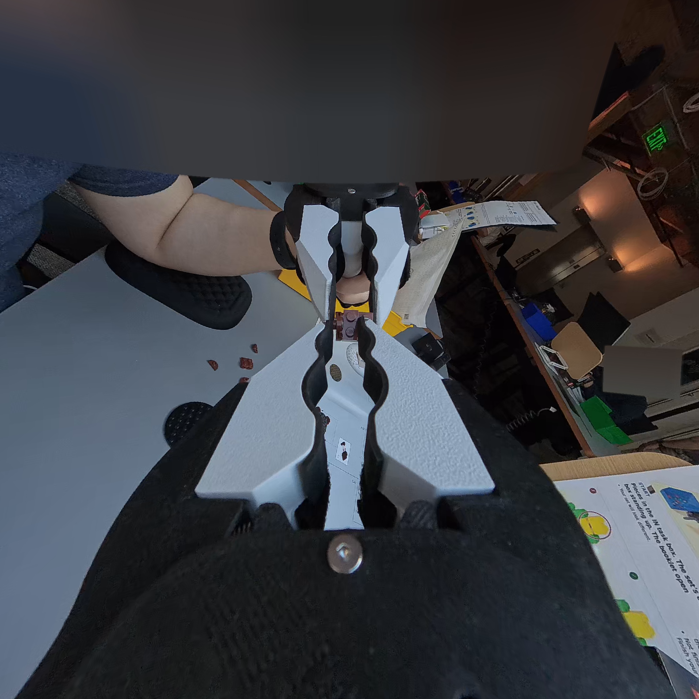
Tell me the distance between the camera and the spot at pixel (381, 265). (Unit: cm) Return JSON.
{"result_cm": 17}
The small studded plate assembly at (350, 326) is how far from the camera, in cm? Return JSON.
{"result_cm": 15}
Estimate the camera's range to the spot at pixel (35, 634). (Unit: cm) Return JSON.
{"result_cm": 20}
Estimate the camera's range to the spot at pixel (473, 271). (Unit: cm) Return JSON.
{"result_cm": 327}
How far off is the spot at pixel (698, 155) from whoever took this picture, in cm? Return JSON.
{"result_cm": 412}
am i right that the spot at pixel (687, 418) is further from camera than the spot at pixel (660, 185)
Return JSON.
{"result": false}
Now find how far the small studded plate assembly at (350, 326) is from the spot at pixel (35, 634). (Unit: cm) Return JSON.
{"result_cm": 30}
